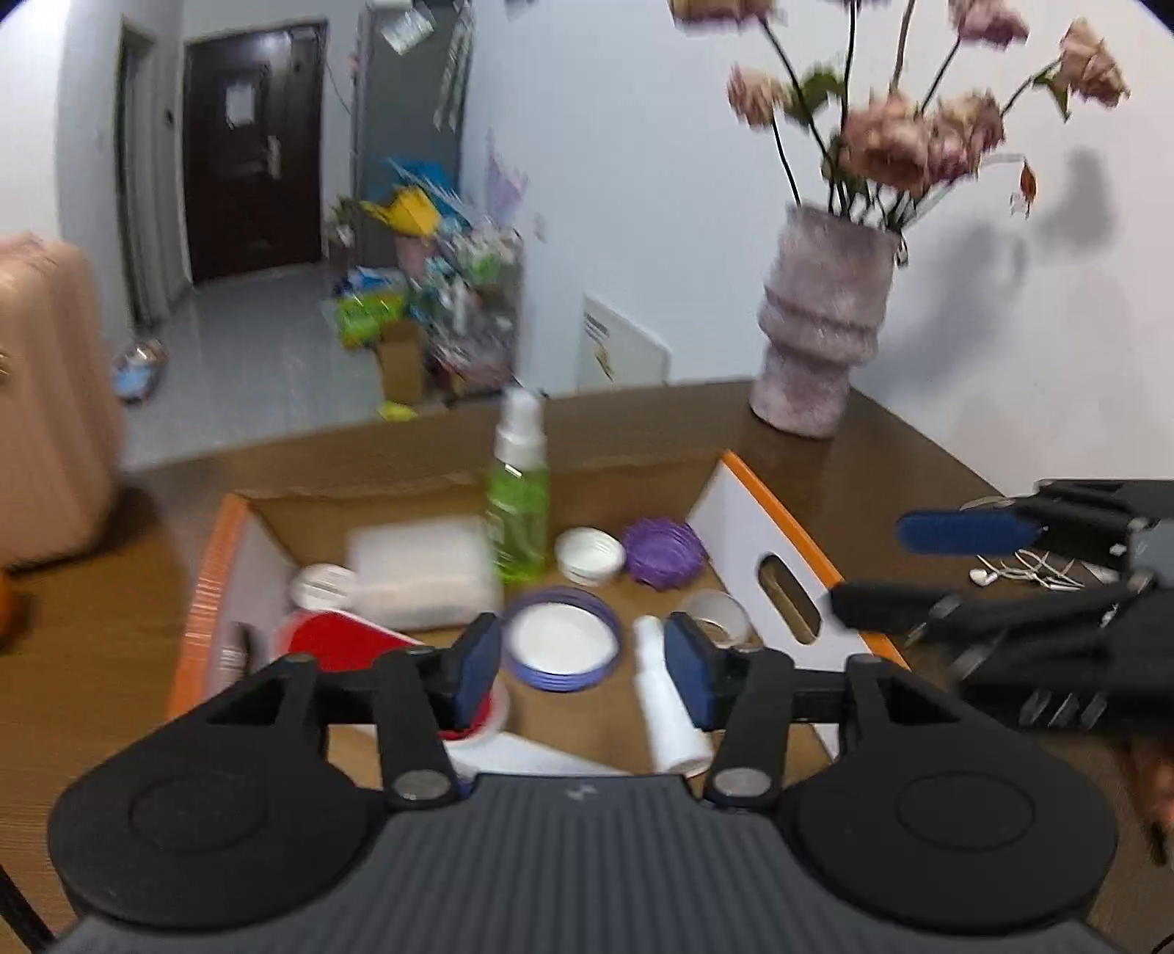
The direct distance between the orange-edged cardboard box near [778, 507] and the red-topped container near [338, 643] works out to 26.6cm.
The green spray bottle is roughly 3.7cm across.
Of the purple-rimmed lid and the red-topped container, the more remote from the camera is the purple-rimmed lid.
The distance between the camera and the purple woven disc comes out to 35.7cm.
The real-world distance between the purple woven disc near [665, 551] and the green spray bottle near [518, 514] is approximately 10.3cm.
